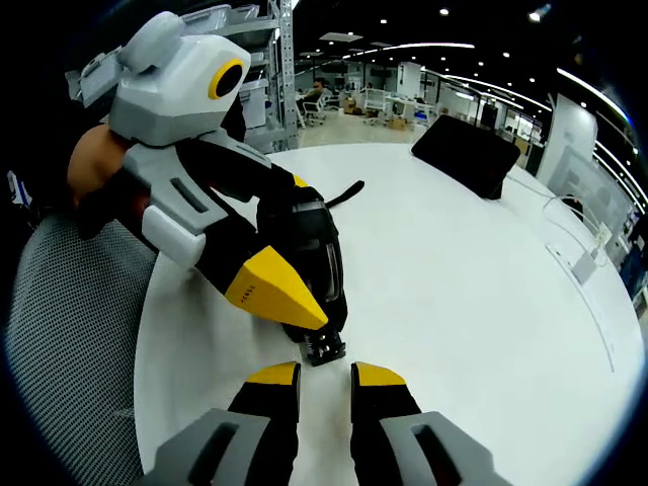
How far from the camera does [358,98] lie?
11.939 feet

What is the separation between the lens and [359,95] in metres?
3.593

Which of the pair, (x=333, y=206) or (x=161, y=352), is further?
(x=333, y=206)

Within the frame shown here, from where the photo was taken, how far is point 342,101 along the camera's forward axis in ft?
12.897

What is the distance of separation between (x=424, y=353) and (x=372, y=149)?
44.2 centimetres

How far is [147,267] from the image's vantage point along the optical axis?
212mm

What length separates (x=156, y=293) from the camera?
0.179m

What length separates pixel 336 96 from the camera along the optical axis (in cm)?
401.2

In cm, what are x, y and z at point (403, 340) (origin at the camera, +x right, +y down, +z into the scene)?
(5.9, 6.4, 14.8)

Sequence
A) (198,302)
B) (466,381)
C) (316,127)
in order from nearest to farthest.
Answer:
(466,381), (198,302), (316,127)

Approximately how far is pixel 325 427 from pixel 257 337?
85mm

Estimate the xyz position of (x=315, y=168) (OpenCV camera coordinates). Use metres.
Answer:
(-0.019, -0.158, 0.359)

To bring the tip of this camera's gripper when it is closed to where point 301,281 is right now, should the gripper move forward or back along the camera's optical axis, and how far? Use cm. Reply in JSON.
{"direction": "back", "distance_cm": 2.9}

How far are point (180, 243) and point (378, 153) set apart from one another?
45.1 centimetres

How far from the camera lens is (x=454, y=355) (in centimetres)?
13.4

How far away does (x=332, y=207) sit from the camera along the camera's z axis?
0.268 meters

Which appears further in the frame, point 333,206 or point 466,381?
point 333,206

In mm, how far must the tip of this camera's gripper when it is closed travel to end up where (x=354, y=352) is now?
26

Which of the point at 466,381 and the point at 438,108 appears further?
the point at 438,108

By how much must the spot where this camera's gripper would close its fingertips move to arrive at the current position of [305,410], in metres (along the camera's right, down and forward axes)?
(-0.018, 0.039, -0.011)

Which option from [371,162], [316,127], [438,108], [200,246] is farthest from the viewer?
[438,108]

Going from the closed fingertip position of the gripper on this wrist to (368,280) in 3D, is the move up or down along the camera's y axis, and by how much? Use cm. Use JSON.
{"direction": "up", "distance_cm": 4.0}

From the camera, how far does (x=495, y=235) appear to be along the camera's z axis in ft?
0.771

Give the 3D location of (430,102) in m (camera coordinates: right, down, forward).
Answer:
(2.587, -3.805, 3.802)

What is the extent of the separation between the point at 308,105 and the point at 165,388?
429.9 cm

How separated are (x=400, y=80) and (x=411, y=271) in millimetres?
5903

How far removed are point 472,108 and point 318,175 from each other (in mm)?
5971
